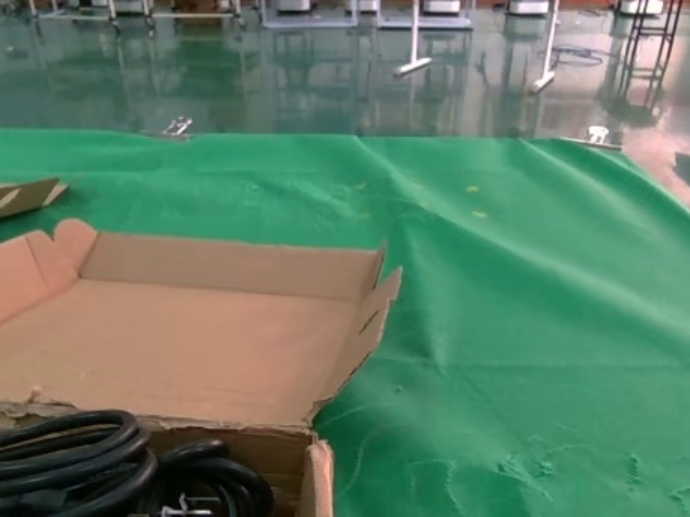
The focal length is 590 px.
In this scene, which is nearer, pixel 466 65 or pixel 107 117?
pixel 107 117

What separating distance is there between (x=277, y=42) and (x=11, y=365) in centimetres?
417.6

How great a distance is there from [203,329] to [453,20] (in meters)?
4.321

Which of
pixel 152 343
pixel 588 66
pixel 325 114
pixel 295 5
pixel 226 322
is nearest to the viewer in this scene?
pixel 152 343

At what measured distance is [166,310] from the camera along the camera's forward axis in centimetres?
40.0

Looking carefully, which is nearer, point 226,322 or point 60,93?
point 226,322

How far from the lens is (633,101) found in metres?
3.041

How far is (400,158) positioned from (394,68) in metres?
3.144

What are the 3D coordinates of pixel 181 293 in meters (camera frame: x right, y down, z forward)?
(-0.119, 0.026, 0.425)

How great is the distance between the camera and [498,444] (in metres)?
0.306

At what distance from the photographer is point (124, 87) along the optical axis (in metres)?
3.469

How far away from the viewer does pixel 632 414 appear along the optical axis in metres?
0.324

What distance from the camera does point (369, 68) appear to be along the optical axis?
11.920 feet

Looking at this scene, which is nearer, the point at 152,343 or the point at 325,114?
the point at 152,343

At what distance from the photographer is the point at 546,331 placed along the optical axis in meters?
0.390

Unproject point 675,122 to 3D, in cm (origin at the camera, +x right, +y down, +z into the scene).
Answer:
(155.2, -63.7, 279.5)

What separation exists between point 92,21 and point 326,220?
5.212 meters

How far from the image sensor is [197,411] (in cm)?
27.8

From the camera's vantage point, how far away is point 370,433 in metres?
0.313

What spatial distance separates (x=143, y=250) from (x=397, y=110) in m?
2.699

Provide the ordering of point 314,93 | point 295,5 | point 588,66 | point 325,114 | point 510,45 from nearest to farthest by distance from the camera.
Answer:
point 325,114 → point 314,93 → point 588,66 → point 510,45 → point 295,5

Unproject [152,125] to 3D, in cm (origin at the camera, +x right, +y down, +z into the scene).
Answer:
(-95.9, -66.0, 295.7)

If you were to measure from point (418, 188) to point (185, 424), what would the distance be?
380mm
